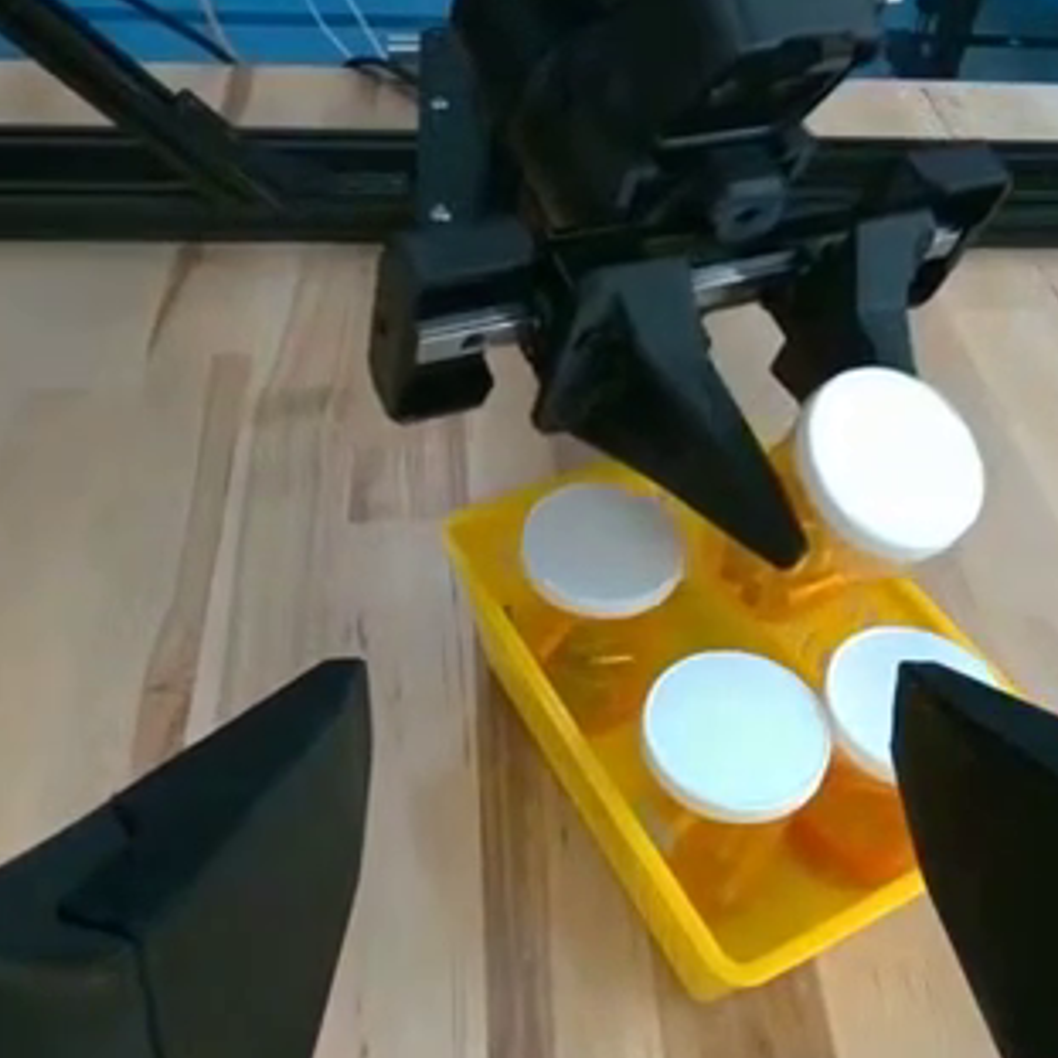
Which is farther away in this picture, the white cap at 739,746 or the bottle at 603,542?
bottle
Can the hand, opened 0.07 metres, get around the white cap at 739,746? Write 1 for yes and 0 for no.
1
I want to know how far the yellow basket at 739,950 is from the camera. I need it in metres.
0.266
